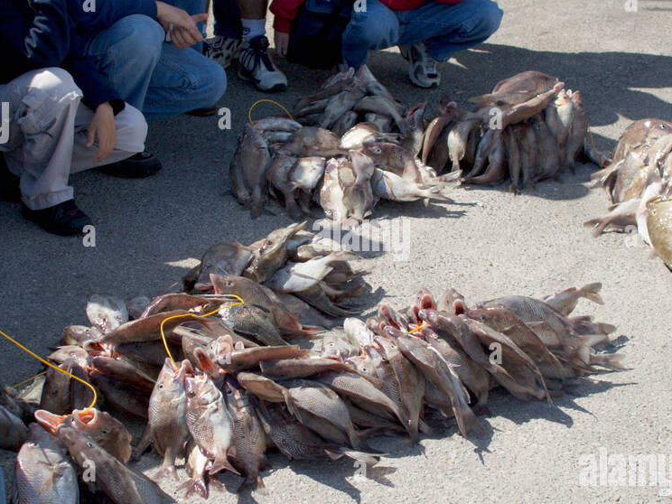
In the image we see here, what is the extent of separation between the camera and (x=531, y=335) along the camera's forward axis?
12.3 ft

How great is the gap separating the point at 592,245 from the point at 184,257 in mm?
1950

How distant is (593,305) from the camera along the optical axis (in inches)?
171

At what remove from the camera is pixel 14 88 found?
4686 mm

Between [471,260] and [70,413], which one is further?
[471,260]

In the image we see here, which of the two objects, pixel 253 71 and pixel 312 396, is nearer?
pixel 312 396

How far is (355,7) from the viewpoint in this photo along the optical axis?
633 cm

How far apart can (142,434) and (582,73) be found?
4.48 meters

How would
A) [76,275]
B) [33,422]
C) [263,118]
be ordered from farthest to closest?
1. [263,118]
2. [76,275]
3. [33,422]

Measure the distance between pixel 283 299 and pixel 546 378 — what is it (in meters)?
1.14

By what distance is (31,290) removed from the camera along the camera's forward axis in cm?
440

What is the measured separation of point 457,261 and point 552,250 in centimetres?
48

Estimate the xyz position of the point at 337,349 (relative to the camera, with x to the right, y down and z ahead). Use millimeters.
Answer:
(5, 357, 3694)

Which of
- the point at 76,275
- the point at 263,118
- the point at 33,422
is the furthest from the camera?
the point at 263,118

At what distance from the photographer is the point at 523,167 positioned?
546 centimetres

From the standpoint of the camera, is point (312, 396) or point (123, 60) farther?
point (123, 60)

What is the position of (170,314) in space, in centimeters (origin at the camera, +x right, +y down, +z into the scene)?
(-59, 23, 362)

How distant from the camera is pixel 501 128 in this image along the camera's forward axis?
5413mm

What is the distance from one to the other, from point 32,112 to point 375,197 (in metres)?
1.69

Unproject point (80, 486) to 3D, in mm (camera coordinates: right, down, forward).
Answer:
(-765, 704, 3026)

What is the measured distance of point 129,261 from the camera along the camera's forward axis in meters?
4.65

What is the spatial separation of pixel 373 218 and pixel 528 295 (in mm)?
1044

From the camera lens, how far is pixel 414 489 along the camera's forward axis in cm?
330
